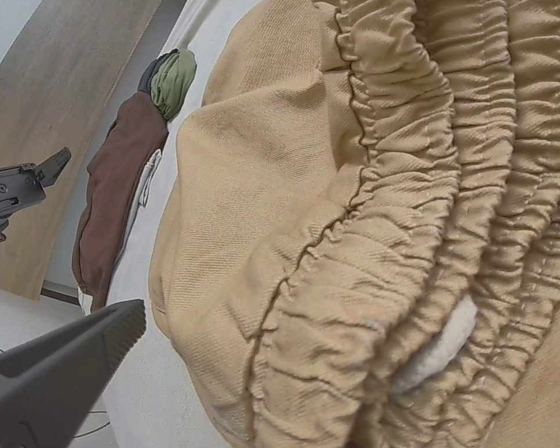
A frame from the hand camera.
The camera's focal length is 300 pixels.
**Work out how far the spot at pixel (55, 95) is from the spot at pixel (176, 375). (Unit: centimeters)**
97.2 centimeters

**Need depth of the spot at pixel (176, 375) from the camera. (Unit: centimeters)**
20.3 centimeters

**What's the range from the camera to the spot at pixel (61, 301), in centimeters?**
83.0 centimeters

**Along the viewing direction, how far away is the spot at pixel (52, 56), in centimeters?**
73.2 centimeters

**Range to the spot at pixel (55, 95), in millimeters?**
757 millimeters

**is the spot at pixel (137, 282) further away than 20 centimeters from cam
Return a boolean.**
true

